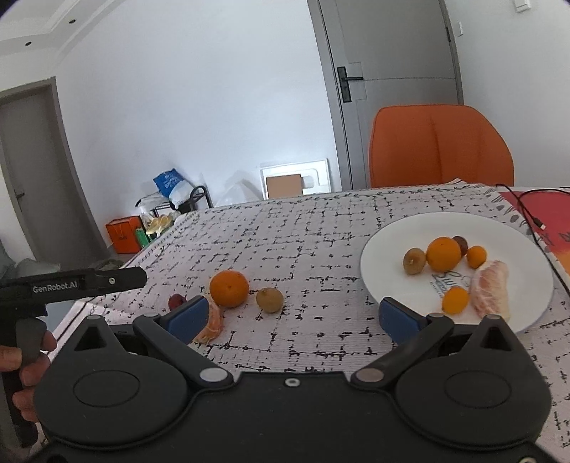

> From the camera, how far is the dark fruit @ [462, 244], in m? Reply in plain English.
Roughly 0.260 meters from the viewpoint.
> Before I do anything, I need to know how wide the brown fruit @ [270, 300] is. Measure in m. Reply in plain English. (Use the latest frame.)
It measures about 0.028 meters.
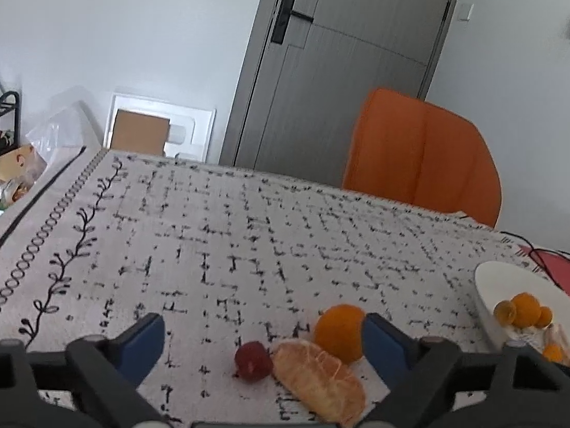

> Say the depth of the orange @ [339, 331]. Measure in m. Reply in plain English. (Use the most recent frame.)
Around 0.246 meters.
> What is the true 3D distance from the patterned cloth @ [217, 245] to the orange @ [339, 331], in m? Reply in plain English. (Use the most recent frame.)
Just about 0.146 meters.
